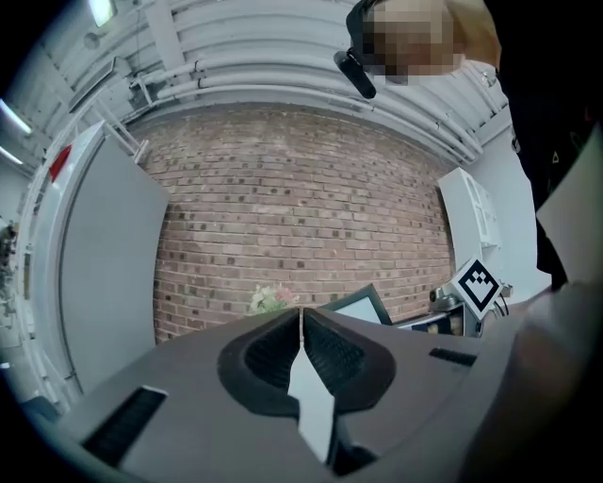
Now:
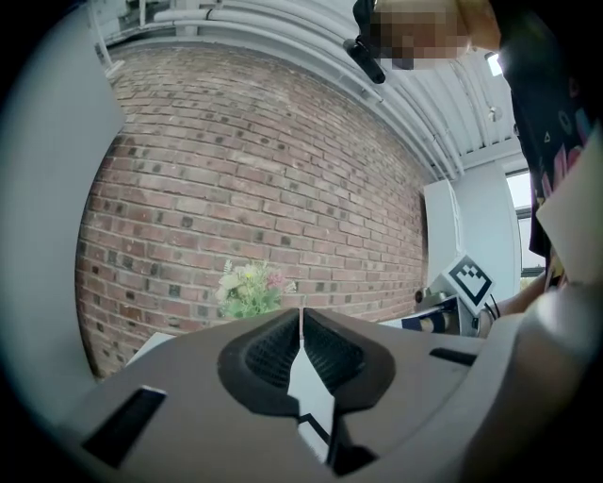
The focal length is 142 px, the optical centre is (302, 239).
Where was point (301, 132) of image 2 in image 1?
[301, 173]
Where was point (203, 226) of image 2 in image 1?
[241, 262]
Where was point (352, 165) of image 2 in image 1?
[353, 186]
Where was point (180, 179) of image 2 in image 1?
[221, 232]
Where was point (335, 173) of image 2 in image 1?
[336, 199]
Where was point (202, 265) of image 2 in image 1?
[244, 288]
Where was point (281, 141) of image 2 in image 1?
[286, 187]
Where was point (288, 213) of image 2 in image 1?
[300, 243]
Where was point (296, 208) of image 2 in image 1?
[306, 238]
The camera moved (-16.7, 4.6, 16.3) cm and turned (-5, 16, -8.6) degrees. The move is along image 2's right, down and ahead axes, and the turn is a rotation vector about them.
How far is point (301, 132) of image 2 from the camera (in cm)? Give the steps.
In image 1: (301, 173)
Lens distortion: too large to triangulate
Estimated depth: about 65.4 cm
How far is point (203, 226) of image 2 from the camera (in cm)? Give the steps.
In image 1: (241, 262)
Lens distortion: too large to triangulate
Estimated depth: about 44.1 cm
